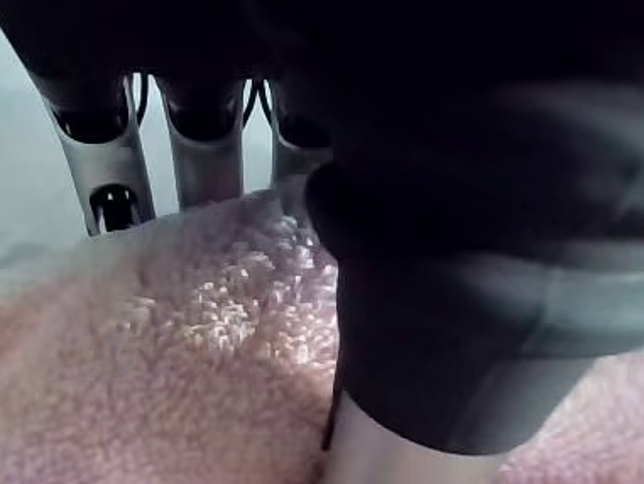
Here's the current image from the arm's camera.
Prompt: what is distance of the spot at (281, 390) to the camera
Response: I'd say 0.111 metres.

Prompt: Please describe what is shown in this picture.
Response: A close-up view shows a black and silver robotic hand at a pinkish-brown, towel-like fabric with a textured surface, against a pale background.

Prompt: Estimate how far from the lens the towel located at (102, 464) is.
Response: It's roughly 0.106 metres from the lens.

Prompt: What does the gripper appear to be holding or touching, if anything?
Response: A pinkish-brown, fuzzy, towel-like fabric

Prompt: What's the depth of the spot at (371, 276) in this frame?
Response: 0.064 metres or so.

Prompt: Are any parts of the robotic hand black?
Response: Yes, some are black.

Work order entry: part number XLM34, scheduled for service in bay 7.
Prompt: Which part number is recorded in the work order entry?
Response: XLM34

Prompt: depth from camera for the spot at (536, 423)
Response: The spot at (536, 423) sits about 0.073 metres away.

